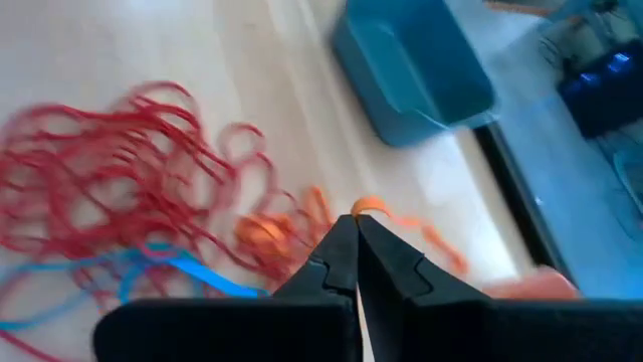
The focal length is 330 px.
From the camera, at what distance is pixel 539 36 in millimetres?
2519

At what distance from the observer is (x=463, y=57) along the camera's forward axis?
306mm

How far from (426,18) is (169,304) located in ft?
1.154

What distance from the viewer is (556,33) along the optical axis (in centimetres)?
260.2

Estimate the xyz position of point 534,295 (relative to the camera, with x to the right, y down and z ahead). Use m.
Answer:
(0.168, 0.090, 0.253)

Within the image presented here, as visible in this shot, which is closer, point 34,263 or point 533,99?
point 34,263

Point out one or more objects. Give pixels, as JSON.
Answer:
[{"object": "orange rubber band", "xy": [371, 207]}]

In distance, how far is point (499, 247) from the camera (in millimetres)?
306

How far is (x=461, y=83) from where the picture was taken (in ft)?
1.030

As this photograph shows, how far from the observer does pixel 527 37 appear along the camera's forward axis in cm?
242.8

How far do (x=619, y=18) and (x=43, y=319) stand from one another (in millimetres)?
3264

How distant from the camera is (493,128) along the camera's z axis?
1.117ft

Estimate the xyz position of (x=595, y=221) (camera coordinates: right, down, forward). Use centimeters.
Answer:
(163.3, 24.4, 191.9)

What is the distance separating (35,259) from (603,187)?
2.772 metres

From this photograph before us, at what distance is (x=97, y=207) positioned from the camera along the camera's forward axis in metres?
0.183

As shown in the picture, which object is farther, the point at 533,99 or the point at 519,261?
the point at 533,99

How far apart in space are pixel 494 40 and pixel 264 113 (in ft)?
8.096

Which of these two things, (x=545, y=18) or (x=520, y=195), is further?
(x=545, y=18)
